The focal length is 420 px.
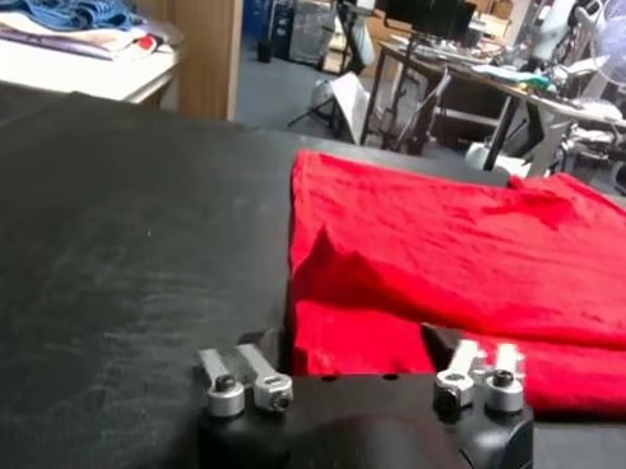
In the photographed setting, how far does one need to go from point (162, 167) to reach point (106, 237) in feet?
0.43

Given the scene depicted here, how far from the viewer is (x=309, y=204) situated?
0.39 meters

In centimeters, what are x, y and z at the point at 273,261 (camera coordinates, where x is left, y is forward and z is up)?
(2.8, 30.9, -2.0)

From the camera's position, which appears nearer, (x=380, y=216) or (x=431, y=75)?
(x=380, y=216)

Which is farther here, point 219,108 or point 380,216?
point 219,108

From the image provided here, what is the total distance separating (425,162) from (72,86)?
1.635ft

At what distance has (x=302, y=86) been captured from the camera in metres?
4.67

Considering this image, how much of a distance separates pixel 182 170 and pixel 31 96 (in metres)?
0.24

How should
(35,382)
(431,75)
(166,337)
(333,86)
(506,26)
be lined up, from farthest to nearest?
(506,26) > (333,86) > (431,75) > (166,337) > (35,382)

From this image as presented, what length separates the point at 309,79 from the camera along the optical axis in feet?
16.66

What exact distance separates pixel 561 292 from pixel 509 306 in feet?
0.24

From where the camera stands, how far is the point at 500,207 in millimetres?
469

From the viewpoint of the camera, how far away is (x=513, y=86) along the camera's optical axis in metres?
1.68

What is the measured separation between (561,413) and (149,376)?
226mm

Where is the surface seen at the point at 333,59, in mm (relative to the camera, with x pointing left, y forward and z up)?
(-284, 5691, 2380)

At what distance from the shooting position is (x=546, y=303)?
0.32 m

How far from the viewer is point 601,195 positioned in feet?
1.89

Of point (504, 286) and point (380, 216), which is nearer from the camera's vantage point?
point (504, 286)

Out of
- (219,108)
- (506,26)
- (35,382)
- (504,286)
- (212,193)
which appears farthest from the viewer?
(506,26)

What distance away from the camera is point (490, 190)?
50.9 centimetres

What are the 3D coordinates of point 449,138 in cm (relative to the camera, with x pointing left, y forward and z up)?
(-128.8, 388.0, 90.4)

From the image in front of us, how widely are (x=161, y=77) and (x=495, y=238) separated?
710 millimetres

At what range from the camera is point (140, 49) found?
808 millimetres
